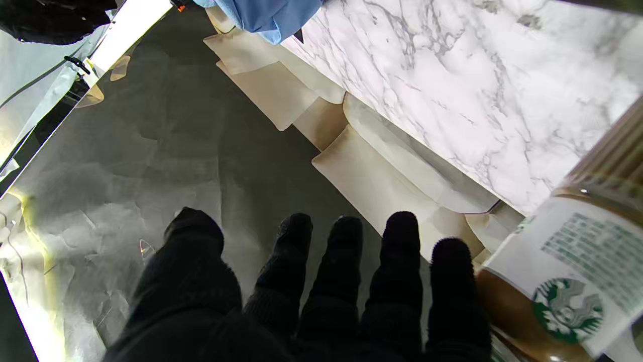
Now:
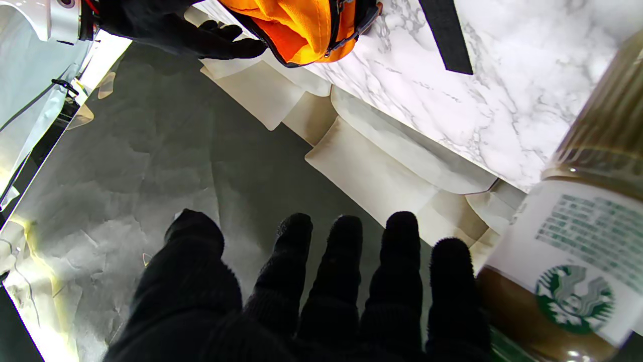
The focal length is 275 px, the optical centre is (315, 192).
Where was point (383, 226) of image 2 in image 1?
[381, 235]
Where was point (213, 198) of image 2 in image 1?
[217, 191]
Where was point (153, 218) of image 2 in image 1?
[155, 206]
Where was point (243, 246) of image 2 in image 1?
[243, 242]
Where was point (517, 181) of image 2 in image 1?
[520, 206]
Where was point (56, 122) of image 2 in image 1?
[63, 100]
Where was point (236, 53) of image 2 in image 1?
moved
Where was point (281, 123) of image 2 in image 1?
[291, 125]
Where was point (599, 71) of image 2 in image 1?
[617, 113]
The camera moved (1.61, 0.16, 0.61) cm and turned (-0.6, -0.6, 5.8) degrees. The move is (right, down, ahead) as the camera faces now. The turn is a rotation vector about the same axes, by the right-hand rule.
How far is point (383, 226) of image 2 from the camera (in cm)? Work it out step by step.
Same point in image 1: (381, 235)
Lens distortion: small
Corrected for the turn = (381, 235) rotated by (0.6, 0.6, -5.8) degrees = (388, 225)
Shift in x = 388 - 383 = 5 px, too small to triangulate
Estimated depth ≈ 64.2 cm
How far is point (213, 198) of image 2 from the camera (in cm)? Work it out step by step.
Same point in image 1: (217, 191)
Lens distortion: small
Corrected for the turn = (217, 191) rotated by (0.6, 0.6, -5.8) degrees = (220, 198)
Shift in x = 220 - 213 = 7 px, too small to triangulate
Estimated depth ≈ 73.2 cm
